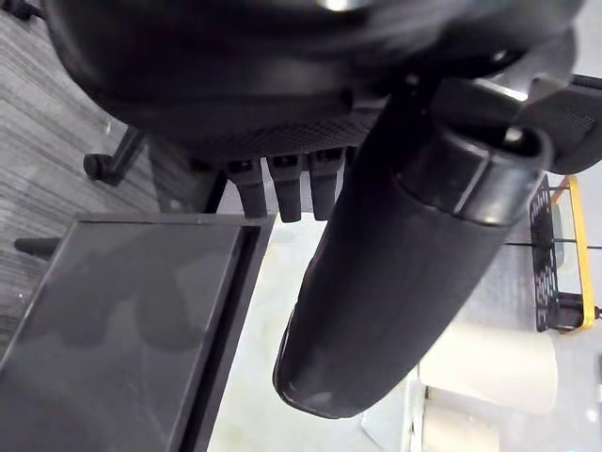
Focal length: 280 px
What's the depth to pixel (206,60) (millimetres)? 43 millimetres
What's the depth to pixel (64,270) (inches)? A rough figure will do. 14 inches
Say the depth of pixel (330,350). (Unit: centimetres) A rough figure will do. 6 centimetres
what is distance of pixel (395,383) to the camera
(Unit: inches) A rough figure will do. 3 inches
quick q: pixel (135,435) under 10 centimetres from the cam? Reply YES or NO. NO
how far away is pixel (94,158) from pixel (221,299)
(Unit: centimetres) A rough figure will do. 63 centimetres
